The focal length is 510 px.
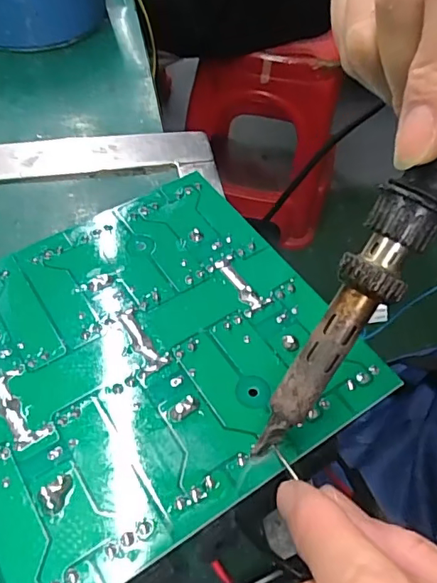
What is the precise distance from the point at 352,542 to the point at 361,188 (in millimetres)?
1277

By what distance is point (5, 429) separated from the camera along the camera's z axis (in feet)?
0.540

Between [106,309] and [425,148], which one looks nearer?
[425,148]

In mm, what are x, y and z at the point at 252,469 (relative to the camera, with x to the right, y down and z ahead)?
(10, 55, 161)

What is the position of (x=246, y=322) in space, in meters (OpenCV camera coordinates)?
(0.010, 0.012, 0.191)

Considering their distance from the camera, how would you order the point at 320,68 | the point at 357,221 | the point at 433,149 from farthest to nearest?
the point at 357,221 > the point at 320,68 > the point at 433,149

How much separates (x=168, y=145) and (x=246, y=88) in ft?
2.735

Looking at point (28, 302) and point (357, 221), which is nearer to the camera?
point (28, 302)

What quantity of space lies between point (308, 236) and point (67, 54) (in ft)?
3.180

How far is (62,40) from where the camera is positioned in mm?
390

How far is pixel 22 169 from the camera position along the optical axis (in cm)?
30.8

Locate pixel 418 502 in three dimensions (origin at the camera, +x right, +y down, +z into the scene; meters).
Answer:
(0.108, 0.114, 0.287)

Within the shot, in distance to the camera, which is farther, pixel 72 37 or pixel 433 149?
pixel 72 37

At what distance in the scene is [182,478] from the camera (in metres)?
0.159

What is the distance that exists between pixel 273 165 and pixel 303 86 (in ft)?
1.944

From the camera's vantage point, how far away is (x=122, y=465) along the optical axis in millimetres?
161

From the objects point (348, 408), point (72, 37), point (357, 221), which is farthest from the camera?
point (357, 221)

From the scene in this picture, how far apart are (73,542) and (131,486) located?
22 millimetres

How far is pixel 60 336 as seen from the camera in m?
0.185

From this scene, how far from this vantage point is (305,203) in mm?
1246

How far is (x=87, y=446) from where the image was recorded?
163mm

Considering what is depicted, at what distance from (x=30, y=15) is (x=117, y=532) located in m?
0.365

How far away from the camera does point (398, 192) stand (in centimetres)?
13.8
